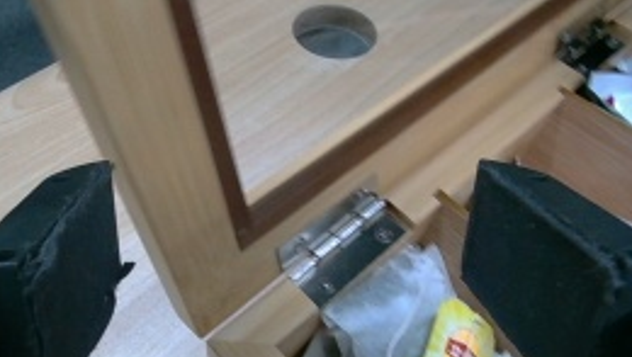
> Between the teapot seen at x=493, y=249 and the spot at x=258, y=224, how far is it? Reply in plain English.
I can't find the teapot in this picture.
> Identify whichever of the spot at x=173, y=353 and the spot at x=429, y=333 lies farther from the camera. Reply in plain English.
The spot at x=173, y=353.
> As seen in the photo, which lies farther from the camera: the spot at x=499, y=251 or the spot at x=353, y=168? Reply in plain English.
Probably the spot at x=353, y=168.
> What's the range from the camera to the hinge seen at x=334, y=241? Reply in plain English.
The hinge seen at x=334, y=241 sits about 147 mm away.
